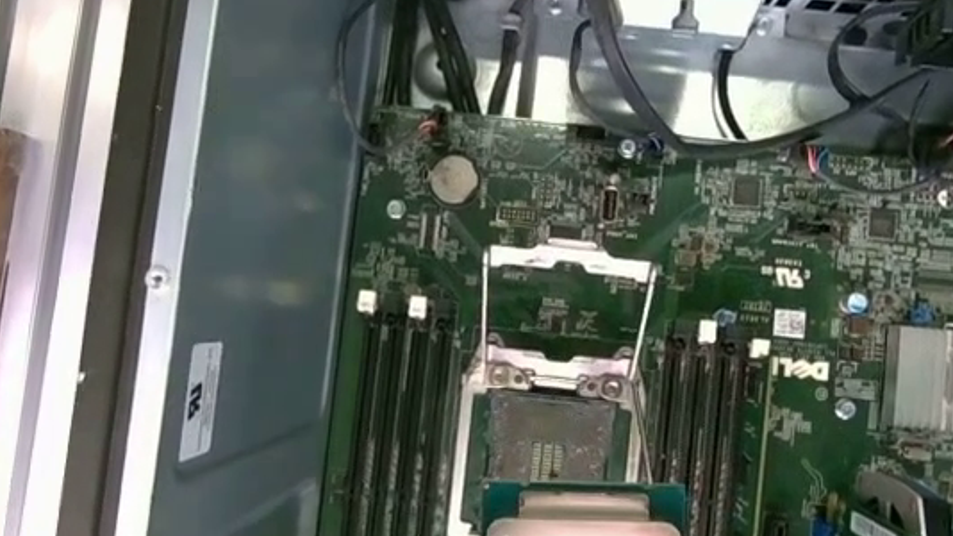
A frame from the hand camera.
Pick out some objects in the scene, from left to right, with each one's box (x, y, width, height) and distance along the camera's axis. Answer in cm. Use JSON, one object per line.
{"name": "black cable", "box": [714, 48, 34, 93], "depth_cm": 30.6}
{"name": "black cable", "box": [826, 2, 93, 121], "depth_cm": 28.7}

